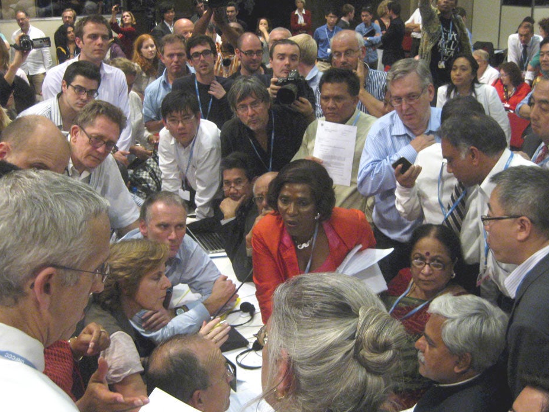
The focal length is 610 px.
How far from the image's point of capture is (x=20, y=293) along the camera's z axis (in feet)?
3.45

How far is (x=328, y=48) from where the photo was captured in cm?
913

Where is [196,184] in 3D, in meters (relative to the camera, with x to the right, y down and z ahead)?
(-0.50, -0.14, 3.90)

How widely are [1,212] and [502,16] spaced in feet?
36.8

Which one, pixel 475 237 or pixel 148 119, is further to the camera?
pixel 148 119

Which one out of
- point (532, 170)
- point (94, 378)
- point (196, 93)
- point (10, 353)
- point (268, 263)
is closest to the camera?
point (10, 353)

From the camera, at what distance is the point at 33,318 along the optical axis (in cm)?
107

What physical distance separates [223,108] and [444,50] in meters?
2.01

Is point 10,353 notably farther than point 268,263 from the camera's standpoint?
No

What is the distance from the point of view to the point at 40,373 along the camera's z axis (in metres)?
1.03

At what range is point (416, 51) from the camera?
8.68 metres

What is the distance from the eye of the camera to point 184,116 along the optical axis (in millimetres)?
3729

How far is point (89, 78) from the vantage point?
3.43m

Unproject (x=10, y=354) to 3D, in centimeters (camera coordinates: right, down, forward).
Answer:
(-44, 25, 103)

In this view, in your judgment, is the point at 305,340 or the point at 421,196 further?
the point at 421,196

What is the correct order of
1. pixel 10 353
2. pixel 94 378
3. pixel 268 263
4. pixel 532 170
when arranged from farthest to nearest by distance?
pixel 268 263, pixel 532 170, pixel 94 378, pixel 10 353

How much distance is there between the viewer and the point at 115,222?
2.93m

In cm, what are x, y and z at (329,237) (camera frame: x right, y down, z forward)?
(23, 13, 252)

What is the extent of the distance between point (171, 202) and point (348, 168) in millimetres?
993

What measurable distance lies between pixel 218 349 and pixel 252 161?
1831 mm

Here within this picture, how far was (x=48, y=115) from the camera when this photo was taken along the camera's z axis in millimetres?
3468

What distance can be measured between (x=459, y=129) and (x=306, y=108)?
1381mm

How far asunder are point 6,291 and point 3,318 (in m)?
0.05
